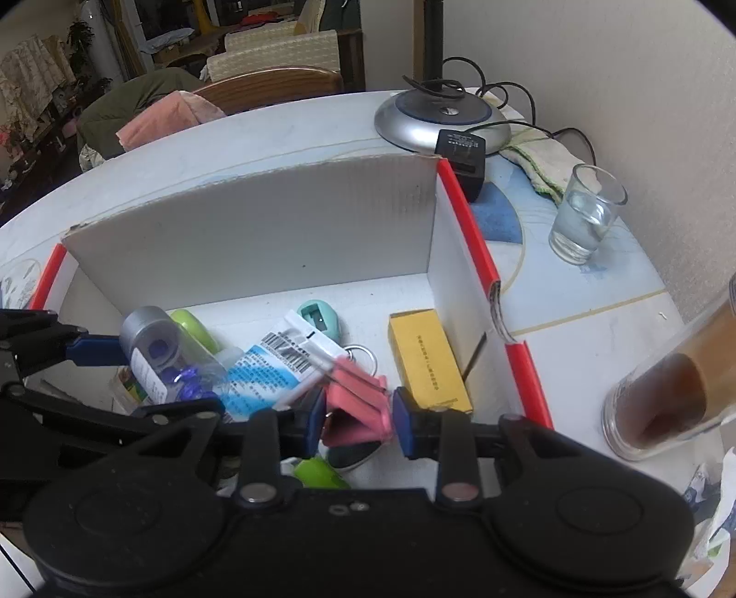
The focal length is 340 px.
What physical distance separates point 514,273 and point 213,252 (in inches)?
9.40

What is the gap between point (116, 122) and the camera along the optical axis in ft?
2.65

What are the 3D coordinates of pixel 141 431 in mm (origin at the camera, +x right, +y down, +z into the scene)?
(-80, 42, 101)

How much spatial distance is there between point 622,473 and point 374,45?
83.60 inches

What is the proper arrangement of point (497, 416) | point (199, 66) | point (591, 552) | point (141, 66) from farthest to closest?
point (141, 66)
point (199, 66)
point (497, 416)
point (591, 552)

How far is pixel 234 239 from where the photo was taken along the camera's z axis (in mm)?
219

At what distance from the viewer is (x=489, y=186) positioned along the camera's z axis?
0.33 m

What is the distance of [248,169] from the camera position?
37.4 centimetres

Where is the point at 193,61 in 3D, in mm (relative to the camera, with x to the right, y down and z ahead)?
(-1529, -2300, 2196)

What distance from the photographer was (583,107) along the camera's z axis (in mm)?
354

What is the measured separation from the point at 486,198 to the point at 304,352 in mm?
243

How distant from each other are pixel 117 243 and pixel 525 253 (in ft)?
1.09

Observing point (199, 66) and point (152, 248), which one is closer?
point (152, 248)

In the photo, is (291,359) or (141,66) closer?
(291,359)

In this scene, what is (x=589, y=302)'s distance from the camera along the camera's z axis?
24.9 centimetres

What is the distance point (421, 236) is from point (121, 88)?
1224 mm

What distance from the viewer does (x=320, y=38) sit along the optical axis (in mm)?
1328

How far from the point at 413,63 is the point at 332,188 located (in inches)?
81.34

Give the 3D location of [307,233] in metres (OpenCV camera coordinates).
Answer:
(-0.037, -0.055, 0.223)

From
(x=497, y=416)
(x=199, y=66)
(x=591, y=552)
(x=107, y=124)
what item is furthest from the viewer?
(x=199, y=66)

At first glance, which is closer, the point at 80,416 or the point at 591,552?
the point at 591,552

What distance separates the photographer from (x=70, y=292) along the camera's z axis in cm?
18.7

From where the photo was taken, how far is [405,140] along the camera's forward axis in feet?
1.20
